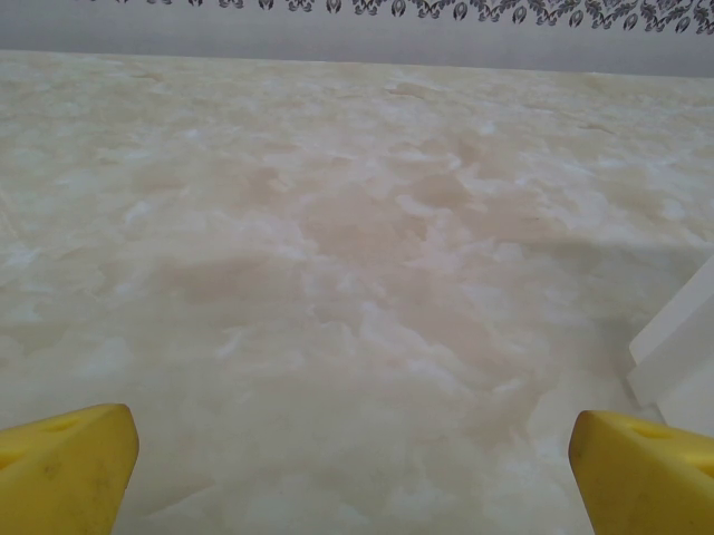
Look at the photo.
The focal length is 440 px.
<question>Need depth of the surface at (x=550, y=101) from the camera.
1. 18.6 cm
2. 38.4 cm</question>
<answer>2</answer>
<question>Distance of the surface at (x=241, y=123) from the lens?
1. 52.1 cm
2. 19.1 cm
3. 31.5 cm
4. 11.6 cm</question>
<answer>3</answer>
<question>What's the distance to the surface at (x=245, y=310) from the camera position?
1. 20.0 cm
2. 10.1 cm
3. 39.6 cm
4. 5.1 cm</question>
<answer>1</answer>
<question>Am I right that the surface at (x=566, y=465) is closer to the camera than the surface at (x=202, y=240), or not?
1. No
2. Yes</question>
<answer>2</answer>
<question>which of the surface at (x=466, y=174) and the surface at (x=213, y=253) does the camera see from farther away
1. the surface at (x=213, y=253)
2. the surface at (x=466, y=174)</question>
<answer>2</answer>
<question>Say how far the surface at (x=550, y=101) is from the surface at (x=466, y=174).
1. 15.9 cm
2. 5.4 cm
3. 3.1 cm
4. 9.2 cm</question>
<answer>1</answer>
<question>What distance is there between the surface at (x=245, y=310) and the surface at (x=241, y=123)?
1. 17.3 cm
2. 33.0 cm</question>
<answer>1</answer>
